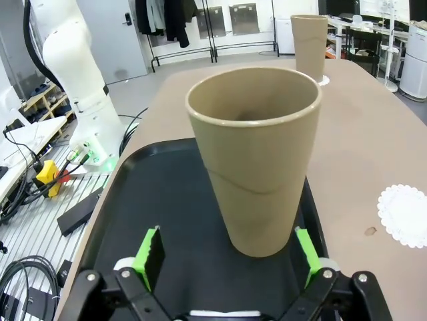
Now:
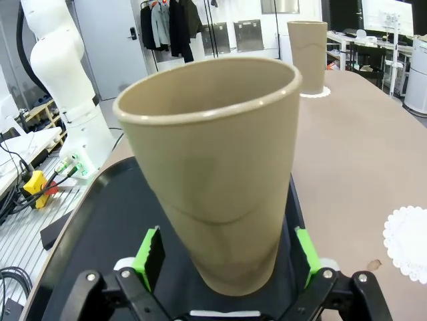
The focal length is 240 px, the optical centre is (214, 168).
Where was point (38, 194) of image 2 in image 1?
[51, 184]
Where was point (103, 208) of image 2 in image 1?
[131, 192]
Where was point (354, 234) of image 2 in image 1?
[353, 207]
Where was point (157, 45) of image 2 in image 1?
[153, 30]
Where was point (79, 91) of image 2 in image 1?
[90, 82]
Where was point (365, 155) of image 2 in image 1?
[362, 140]
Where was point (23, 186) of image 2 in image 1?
[36, 176]
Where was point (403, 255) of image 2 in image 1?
[394, 225]
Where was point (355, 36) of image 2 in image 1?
[351, 21]
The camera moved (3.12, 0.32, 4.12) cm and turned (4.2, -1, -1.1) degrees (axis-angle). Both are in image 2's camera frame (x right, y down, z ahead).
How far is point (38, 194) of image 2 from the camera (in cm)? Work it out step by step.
Match in image 1: (51, 184)
Lens distortion: too large to triangulate
Depth by eye ≈ 51.3 cm
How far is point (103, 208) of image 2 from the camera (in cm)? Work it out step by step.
Match in image 1: (131, 192)
Lens distortion: too large to triangulate
Depth by eye ≈ 28.4 cm
